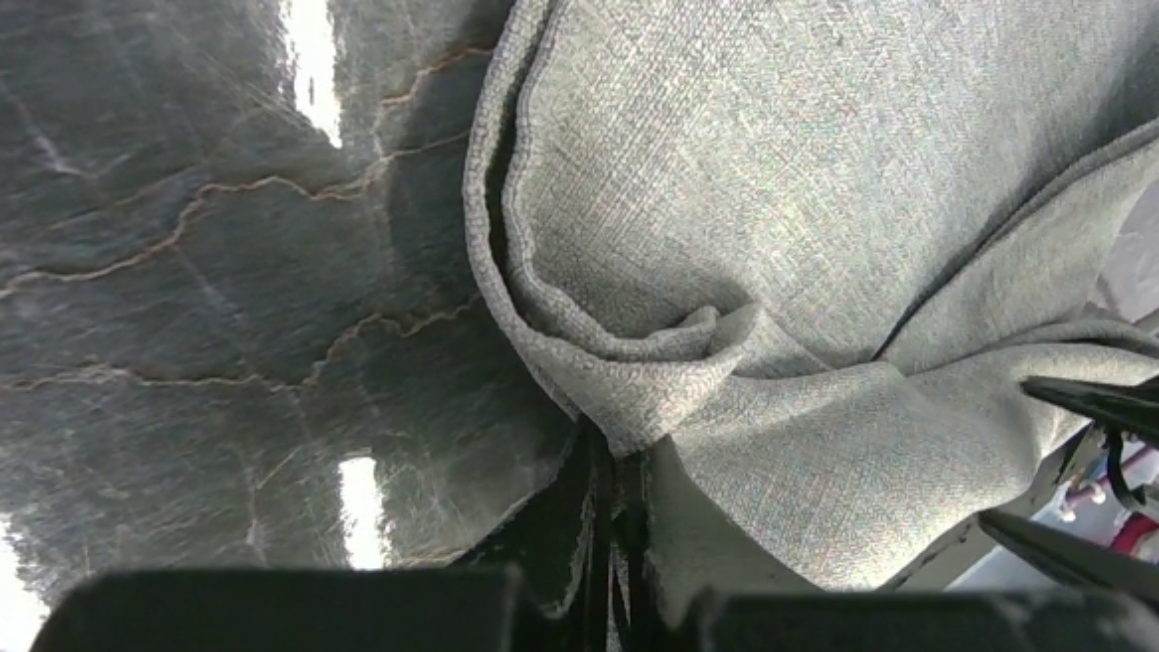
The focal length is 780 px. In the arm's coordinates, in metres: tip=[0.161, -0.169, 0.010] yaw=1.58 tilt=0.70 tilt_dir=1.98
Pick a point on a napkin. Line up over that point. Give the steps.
Napkin: at (820, 211)
Going straight down, the gripper lands at: (604, 414)
Error right in the image: about 0.055 m
Error up in the image: about 0.026 m
Image right, in the arm's axes = (cos(yaw), sin(yaw)) = (cos(1.58), sin(1.58)) = (-0.009, 1.000)
Image up, in the arm's axes = (-sin(yaw), cos(yaw)) = (-1.000, -0.009)
Move = error right * image right + error up * image up = 0.055 * (-0.009, 1.000) + 0.026 * (-1.000, -0.009) = (-0.026, 0.055) m
New position = tip + move = (0.161, -0.169) + (-0.026, 0.055) = (0.135, -0.114) m
Distance to move = sqrt((-0.026)^2 + 0.055^2) = 0.061 m
Already lined up (within 0.02 m)? 0.061 >= 0.02, so no
